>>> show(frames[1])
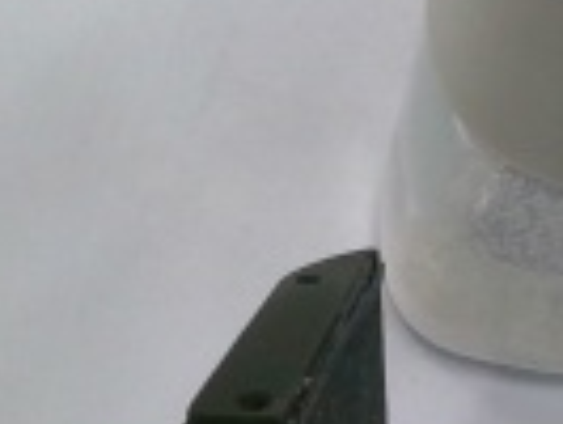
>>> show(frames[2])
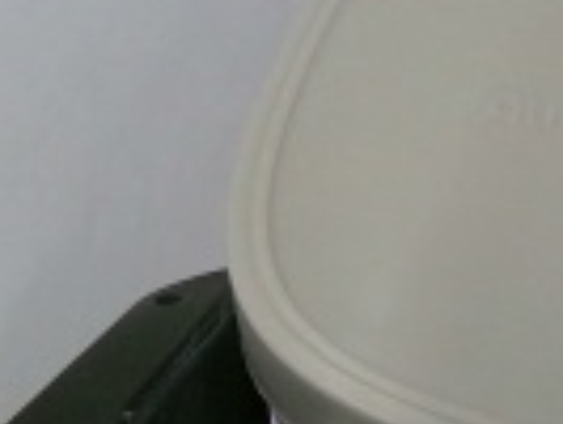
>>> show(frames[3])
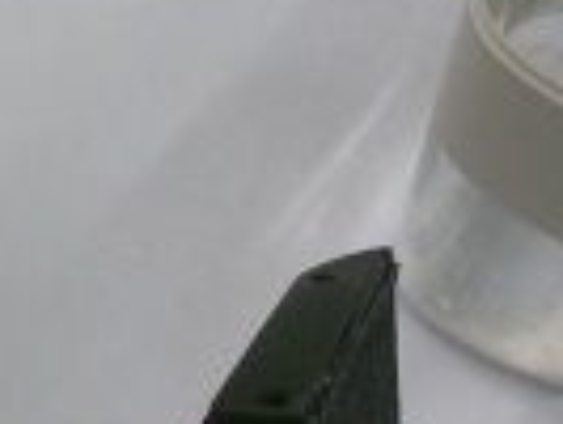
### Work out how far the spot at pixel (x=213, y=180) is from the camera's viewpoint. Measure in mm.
268 mm

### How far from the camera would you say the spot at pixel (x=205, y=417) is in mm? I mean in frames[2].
86 mm

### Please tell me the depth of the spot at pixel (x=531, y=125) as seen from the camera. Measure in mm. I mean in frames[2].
81 mm

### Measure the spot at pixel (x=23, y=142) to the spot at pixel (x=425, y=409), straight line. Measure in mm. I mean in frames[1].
103 mm

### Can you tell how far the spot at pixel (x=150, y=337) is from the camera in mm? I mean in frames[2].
90 mm

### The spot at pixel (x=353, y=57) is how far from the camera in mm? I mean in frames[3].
295 mm

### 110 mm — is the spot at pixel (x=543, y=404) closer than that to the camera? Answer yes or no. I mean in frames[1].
no

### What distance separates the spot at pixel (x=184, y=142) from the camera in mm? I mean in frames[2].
240 mm

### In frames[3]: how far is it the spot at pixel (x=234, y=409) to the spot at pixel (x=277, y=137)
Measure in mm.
204 mm

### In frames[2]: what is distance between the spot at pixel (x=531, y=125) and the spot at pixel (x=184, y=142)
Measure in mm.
166 mm

